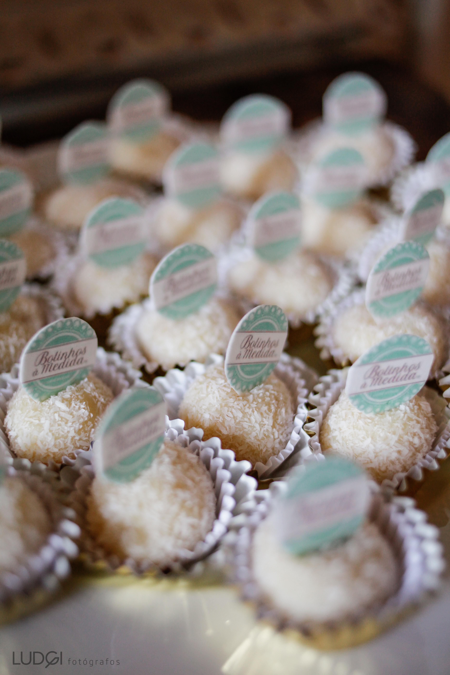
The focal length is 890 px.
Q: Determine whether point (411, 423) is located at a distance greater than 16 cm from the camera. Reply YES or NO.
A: YES
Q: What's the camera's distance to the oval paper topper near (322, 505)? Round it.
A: 19 cm
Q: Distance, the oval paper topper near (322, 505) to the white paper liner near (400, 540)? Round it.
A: 3 cm
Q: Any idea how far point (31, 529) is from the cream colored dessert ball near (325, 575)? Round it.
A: 7 cm
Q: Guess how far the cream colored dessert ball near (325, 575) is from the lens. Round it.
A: 19 cm
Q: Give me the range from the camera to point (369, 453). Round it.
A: 23 cm
